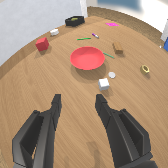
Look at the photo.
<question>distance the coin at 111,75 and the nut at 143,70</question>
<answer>12.4 centimeters</answer>
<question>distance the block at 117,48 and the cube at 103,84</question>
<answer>17.7 centimeters</answer>
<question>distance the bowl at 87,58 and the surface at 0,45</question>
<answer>71.7 centimeters</answer>
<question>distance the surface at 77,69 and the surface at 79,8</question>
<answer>81.6 centimeters</answer>
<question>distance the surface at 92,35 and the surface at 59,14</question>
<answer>50.5 centimeters</answer>
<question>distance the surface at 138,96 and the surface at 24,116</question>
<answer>35.1 centimeters</answer>
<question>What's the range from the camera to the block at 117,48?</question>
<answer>Maybe 27.5 centimeters.</answer>
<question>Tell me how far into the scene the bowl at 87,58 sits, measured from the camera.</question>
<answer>Its depth is about 27.6 centimeters.</answer>
